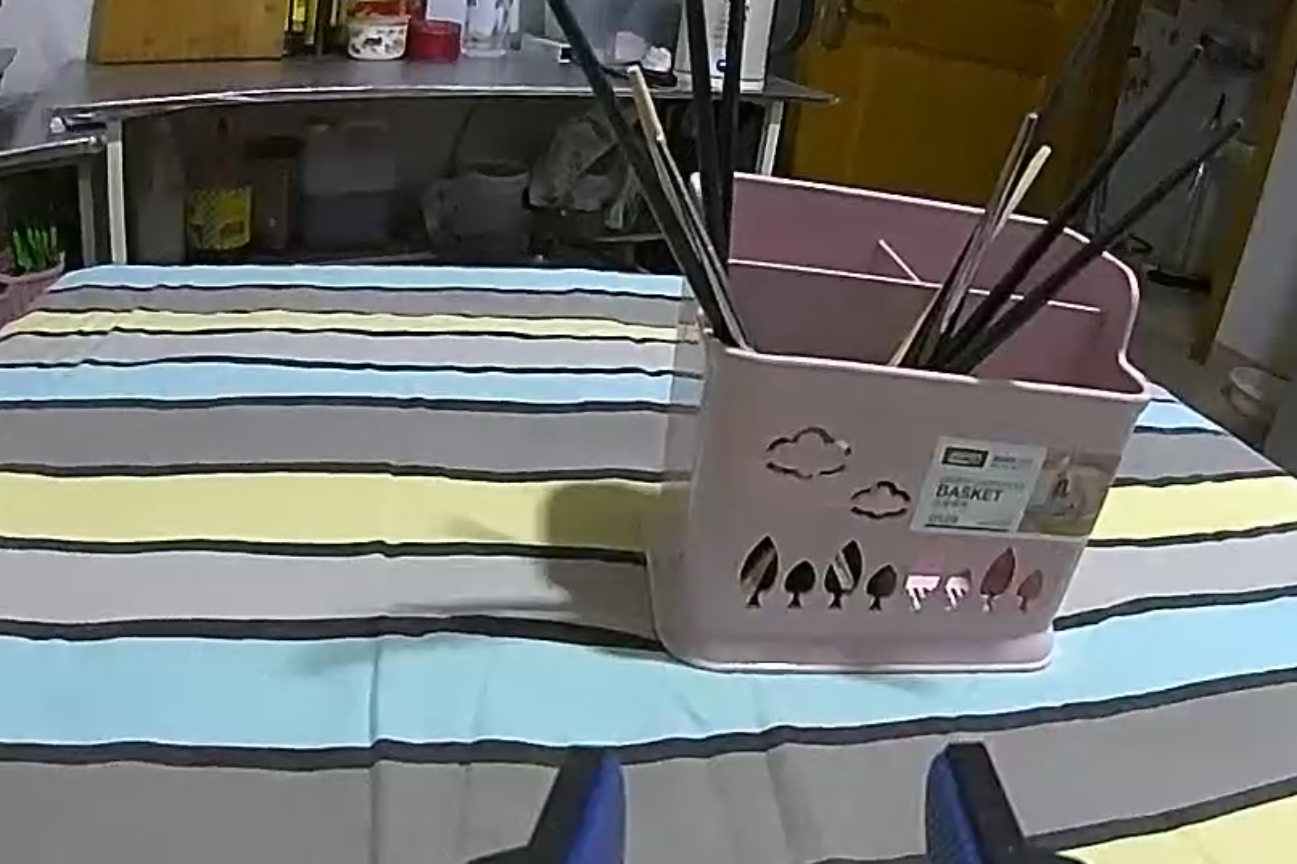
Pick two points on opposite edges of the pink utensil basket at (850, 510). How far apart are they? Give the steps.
Physical size ≈ 17.1 cm
Edge pixels: (865, 670), (941, 203)
Apparent size = √((941 − 865)² + (670 − 203)²) = 473 px
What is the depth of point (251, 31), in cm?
125.0
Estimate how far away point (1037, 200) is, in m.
2.153
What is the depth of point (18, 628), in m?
0.256
